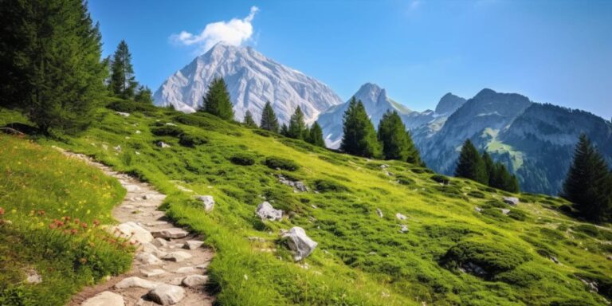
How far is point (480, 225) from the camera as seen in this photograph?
25391 mm

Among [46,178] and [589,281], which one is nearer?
[46,178]

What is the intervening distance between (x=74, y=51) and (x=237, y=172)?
14193 mm

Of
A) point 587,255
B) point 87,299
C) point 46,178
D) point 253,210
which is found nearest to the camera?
point 87,299

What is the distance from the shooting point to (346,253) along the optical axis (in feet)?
50.0

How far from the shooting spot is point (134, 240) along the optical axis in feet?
24.1

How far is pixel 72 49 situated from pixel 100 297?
22341 mm

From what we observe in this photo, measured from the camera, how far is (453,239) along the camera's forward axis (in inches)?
779

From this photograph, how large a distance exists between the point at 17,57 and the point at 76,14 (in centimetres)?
821

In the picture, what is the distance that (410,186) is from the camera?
42781mm

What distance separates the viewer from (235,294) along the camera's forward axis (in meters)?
5.30

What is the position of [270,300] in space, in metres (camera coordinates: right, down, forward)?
(-0.66, 2.76, 5.50)

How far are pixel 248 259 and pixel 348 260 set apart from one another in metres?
9.10

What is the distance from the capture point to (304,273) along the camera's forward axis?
6.82 meters

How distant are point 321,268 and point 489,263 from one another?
11.3 meters

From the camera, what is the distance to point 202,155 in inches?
1081

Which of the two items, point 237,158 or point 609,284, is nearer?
point 609,284

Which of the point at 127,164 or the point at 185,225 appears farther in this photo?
the point at 127,164

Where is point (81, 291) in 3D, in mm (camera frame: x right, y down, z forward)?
(-3770, 2324, 4953)

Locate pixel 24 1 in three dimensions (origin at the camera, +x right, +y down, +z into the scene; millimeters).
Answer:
(-19238, -10367, 20125)

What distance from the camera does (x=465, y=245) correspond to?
1780cm

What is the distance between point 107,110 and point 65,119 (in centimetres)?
2395

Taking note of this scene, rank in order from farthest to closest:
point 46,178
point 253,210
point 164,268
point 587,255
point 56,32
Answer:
point 587,255, point 56,32, point 253,210, point 46,178, point 164,268
